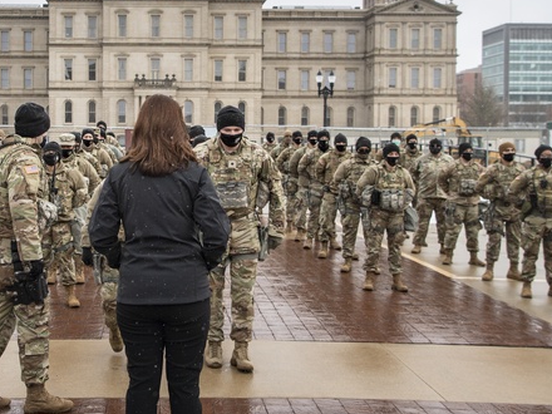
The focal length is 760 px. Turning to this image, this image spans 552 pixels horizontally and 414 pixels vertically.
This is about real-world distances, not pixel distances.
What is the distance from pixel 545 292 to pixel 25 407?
7814 millimetres

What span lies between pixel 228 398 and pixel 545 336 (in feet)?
13.1

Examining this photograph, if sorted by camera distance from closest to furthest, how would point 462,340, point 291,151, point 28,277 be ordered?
point 28,277
point 462,340
point 291,151

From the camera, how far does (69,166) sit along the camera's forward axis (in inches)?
358

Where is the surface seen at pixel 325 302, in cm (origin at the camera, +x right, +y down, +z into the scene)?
(59, 119, 983)

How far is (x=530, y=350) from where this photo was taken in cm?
789

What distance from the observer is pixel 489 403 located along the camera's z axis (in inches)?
244

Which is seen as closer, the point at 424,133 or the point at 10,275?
the point at 10,275

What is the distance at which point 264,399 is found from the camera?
5988 millimetres

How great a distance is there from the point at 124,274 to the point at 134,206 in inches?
14.7

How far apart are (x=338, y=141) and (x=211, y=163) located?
7119 millimetres

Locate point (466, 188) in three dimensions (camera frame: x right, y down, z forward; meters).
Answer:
(3.02, -0.32, 12.93)

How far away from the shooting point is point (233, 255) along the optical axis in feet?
22.2

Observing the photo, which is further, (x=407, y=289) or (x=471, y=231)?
(x=471, y=231)

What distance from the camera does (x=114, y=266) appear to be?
4191 mm

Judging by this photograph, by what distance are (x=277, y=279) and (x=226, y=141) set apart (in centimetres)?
524

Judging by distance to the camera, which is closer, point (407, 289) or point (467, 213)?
point (407, 289)

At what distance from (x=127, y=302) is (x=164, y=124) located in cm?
99

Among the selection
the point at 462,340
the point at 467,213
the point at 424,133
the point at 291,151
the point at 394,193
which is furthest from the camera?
the point at 424,133

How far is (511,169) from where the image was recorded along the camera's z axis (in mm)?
12164

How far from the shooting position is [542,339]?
8.37m

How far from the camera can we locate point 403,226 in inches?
437

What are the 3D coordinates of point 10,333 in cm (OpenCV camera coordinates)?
(-198, 95, 551)
